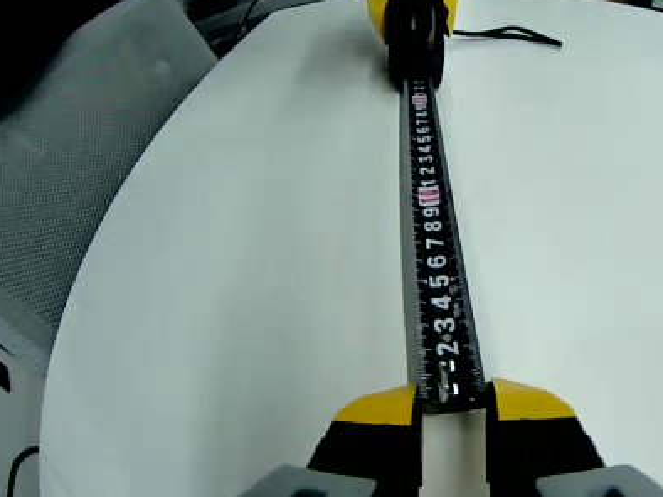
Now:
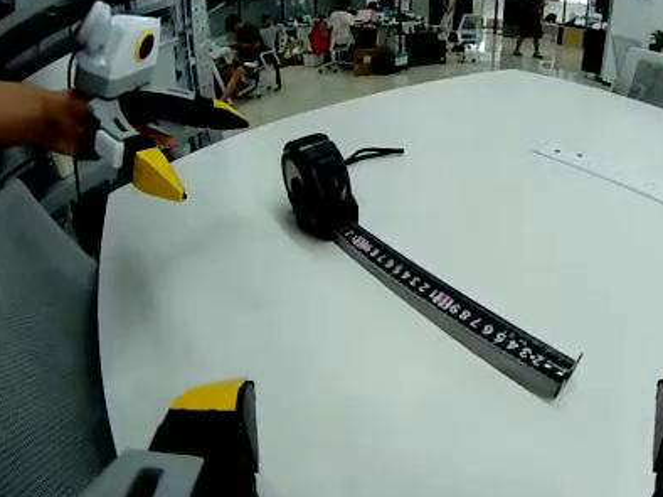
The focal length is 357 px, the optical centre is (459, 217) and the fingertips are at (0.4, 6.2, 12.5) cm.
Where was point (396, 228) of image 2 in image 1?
[491, 110]
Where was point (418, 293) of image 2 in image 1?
[413, 173]
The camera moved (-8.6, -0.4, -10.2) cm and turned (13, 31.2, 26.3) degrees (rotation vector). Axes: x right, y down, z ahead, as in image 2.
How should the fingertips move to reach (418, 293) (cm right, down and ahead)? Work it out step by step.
In image 1: (413, 173)
Lens distortion: small
With the camera's turn undone = (413, 173) rotated by (-13, -31.2, -26.3) degrees = (182, 339)
Parallax in x = 182 − 418 = -236 px
Pixels from centre = 182 − 459 = -277 px
Depth = (focal length × move right − pixels from centre × move ahead) / parallax = (357 × (-8.6) − (-277) × (-10.2)) / (-236) = (-3070.2 − 2825.4) / (-236) = -5895.6 / (-236) = 25.0 cm
Right of the camera ≈ -2.9 cm
Down from the camera ≈ 5.5 cm
Offset = (right, down, depth) − fingertips = (-2.9, 5.5, 25.0) − (0.4, 6.2, 12.5) = (-3.3, -0.7, 12.5) cm
Would closing now pinch that exact spot? no
